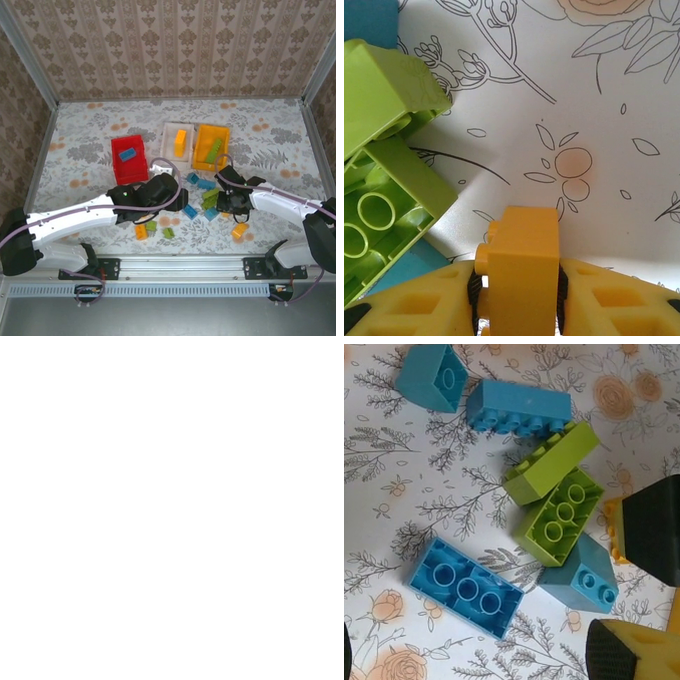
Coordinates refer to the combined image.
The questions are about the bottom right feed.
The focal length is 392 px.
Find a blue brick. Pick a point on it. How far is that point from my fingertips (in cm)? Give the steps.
Where the fingertips would meet: pixel (469, 638), depth ≈ 9.4 cm
Blue brick: pixel (465, 587), depth ≈ 22.8 cm
Forward = object depth − fingertip depth = 22.8 − 9.4 = 13.4 cm
Right of the fingertips ≈ 0.1 cm
Down from the fingertips ≈ 1.9 cm
Straight-line distance = √(forward² + right² + down²) = √(13.4² + 0.1² + 1.9²) = 13.5 cm
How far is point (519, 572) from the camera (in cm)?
25.8
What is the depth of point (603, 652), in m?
0.084
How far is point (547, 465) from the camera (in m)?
0.244
